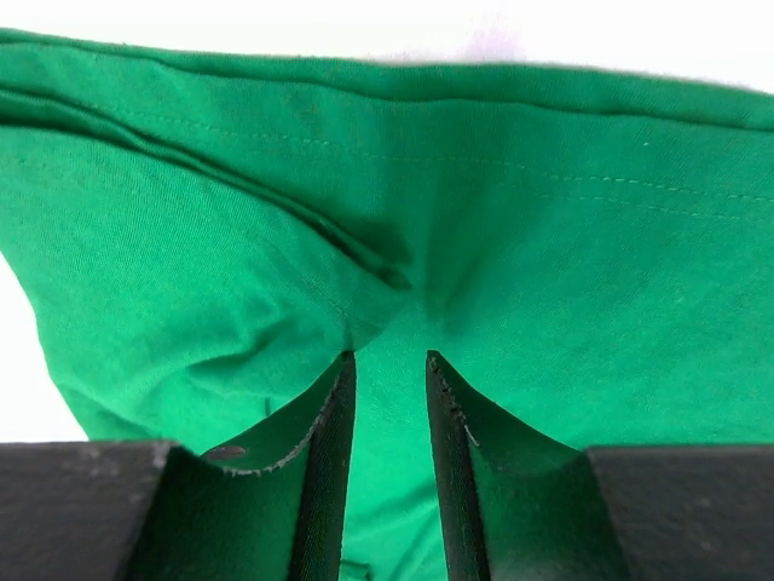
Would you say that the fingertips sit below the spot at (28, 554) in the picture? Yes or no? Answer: No
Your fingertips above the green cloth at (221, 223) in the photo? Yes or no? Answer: No
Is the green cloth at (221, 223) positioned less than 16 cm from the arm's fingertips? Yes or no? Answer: Yes
